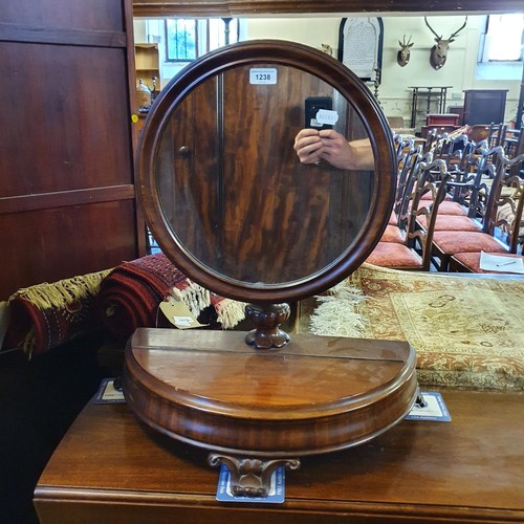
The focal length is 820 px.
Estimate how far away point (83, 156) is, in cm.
172.9
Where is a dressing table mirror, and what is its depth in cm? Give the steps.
Pixel: (265, 261)
Edge pixels: (259, 41), (265, 494)
Size in the image = sqrt((265 - 259)^2 + (494 - 41)^2) = 453 px
Actual size: about 72.4 cm
Depth = focal length * actual size / size in the image = 820 * 72.4 / 453 = 131.1 cm
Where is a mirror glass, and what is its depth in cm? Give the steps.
Pixel: (258, 175)
Edge pixels: (216, 74), (302, 278)
Size in the image = sqrt((302 - 216)^2 + (278 - 74)^2) = 221 px
Actual size: about 35.5 cm
Depth = focal length * actual size / size in the image = 820 * 35.5 / 221 = 131.7 cm
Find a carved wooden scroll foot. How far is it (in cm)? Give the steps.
Pixel: (252, 473)
Edge pixels: (208, 461), (297, 468)
Size in the image = sqrt((297 - 208)^2 + (468 - 461)^2) = 89 px
Actual size: about 13.5 cm
Depth = focal length * actual size / size in the image = 820 * 13.5 / 89 = 124.4 cm
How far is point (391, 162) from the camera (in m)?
1.254
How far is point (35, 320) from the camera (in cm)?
150.0
